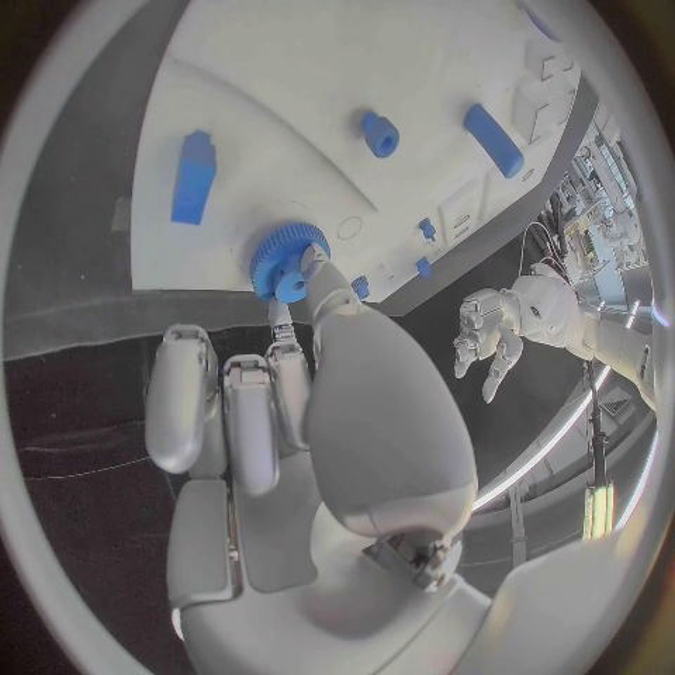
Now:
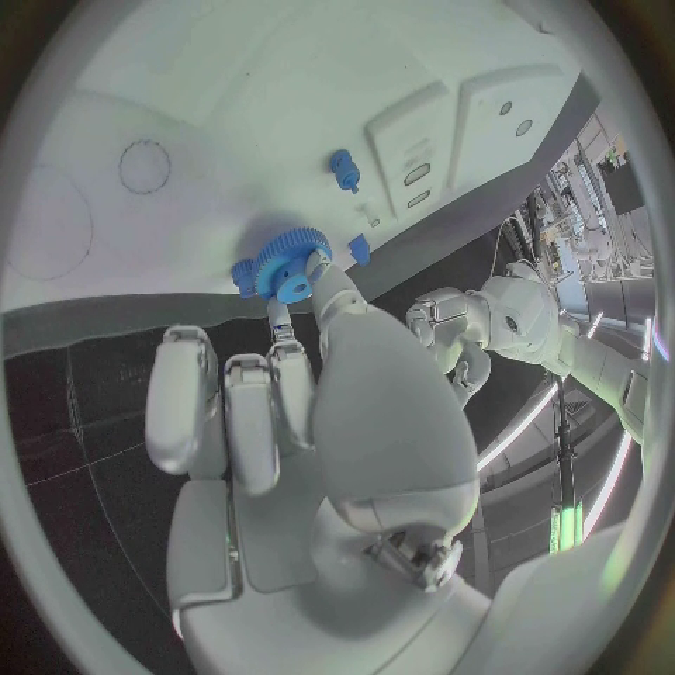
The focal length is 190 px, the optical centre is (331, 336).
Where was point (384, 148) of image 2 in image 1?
[450, 210]
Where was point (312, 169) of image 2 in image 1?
[414, 223]
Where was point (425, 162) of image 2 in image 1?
[469, 210]
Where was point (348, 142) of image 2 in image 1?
[432, 209]
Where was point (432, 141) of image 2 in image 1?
[474, 200]
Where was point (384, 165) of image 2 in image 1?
[448, 217]
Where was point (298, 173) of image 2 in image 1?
[407, 226]
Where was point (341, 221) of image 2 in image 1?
[418, 247]
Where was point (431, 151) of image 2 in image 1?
[473, 204]
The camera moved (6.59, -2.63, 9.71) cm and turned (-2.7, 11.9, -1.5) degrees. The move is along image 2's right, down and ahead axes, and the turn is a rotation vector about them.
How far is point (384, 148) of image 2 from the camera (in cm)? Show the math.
In image 1: (450, 210)
Lens distortion: too large to triangulate
Estimated depth: about 9.0 cm
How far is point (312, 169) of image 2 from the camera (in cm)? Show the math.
In image 1: (414, 223)
Lens distortion: too large to triangulate
Estimated depth: about 9.7 cm
